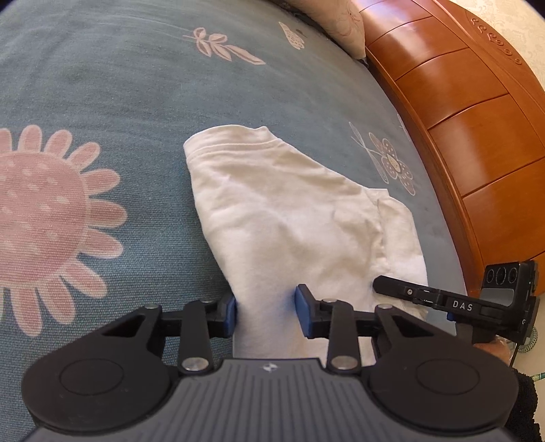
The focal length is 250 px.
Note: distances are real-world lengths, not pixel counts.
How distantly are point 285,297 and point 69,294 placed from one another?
12.4cm

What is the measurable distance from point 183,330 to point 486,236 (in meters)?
0.811

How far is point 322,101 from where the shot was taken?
375 millimetres

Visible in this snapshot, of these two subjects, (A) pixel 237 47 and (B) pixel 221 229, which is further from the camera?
(A) pixel 237 47

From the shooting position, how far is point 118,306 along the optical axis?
116mm

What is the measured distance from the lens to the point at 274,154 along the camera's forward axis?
195mm

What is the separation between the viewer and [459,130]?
0.608 meters

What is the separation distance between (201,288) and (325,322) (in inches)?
3.32

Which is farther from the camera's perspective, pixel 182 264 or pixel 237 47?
pixel 237 47

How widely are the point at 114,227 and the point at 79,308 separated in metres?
0.053

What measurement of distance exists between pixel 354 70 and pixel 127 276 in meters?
0.838

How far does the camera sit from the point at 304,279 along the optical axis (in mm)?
164

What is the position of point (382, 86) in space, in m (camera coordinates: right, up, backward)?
(0.440, 0.560, -0.810)

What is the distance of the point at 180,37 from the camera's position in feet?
0.758

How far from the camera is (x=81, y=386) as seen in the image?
0.134 ft

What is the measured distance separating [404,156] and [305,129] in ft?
1.324

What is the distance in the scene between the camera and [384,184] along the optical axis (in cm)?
39.5

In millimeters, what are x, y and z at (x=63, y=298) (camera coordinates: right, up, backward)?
(-110, -37, -98)

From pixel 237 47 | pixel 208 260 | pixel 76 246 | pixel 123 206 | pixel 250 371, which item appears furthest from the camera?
pixel 237 47

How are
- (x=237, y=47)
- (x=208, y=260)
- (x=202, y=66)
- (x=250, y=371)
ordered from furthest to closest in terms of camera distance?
(x=237, y=47) → (x=202, y=66) → (x=208, y=260) → (x=250, y=371)

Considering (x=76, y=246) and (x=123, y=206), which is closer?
(x=76, y=246)

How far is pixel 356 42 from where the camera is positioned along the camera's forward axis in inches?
27.68

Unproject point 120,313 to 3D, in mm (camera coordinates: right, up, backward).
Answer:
(-82, -46, -115)
